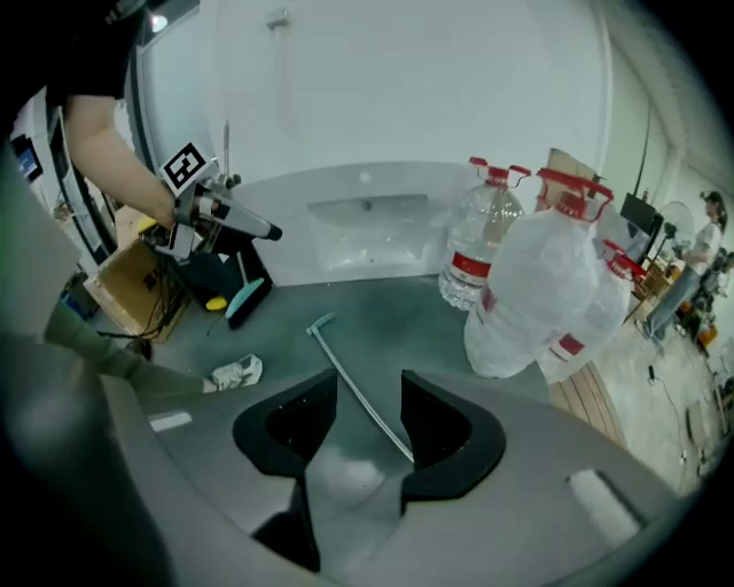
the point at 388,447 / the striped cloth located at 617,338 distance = no striped cloth in view
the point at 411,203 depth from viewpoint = 58 centimeters
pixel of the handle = 348,376
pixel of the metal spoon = not found
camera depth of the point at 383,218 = 63 centimeters
